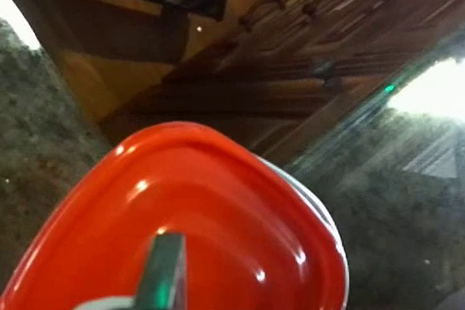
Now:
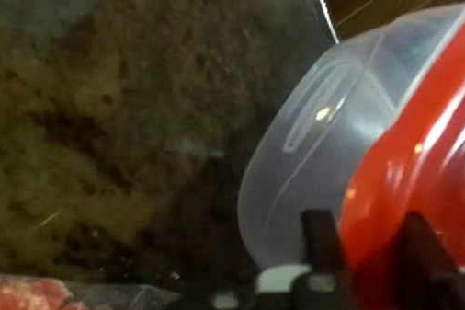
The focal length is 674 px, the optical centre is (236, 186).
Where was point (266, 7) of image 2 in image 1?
hidden
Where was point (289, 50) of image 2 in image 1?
hidden
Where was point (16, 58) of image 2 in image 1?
out of view
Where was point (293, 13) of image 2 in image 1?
hidden
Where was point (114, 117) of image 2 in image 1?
out of view
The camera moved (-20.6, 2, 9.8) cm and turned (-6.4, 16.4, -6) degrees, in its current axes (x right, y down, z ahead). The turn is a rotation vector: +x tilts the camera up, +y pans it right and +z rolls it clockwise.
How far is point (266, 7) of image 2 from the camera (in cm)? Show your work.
In image 1: hidden, so can't triangulate
Depth ≈ 24.5 cm
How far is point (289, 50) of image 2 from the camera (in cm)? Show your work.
In image 1: hidden, so can't triangulate
Depth ≈ 25.8 cm
